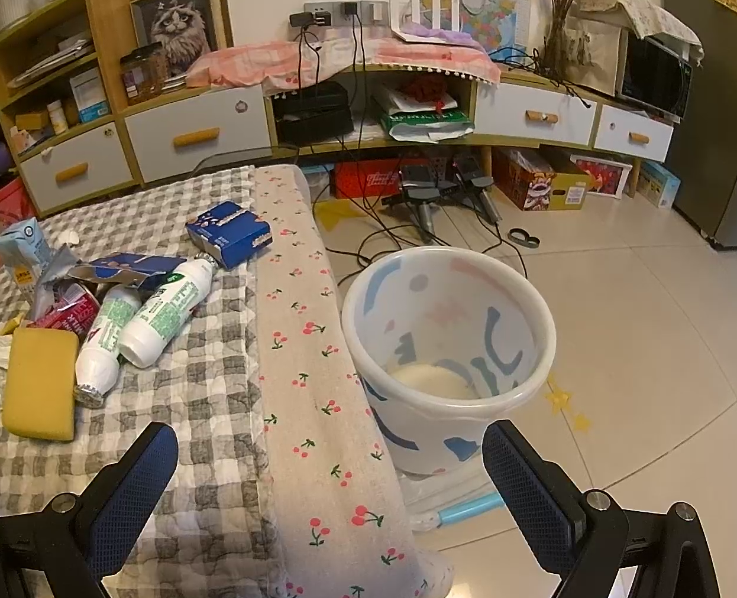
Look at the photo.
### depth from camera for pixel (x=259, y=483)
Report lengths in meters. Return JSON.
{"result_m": 0.189}

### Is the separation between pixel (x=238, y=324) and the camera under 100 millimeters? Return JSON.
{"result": false}

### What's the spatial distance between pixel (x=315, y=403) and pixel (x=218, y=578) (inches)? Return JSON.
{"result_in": 5.2}

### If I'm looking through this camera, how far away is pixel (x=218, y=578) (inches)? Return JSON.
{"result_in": 5.5}

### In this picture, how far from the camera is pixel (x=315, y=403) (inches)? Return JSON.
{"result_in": 9.3}

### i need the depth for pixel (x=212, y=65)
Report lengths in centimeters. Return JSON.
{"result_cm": 71.5}

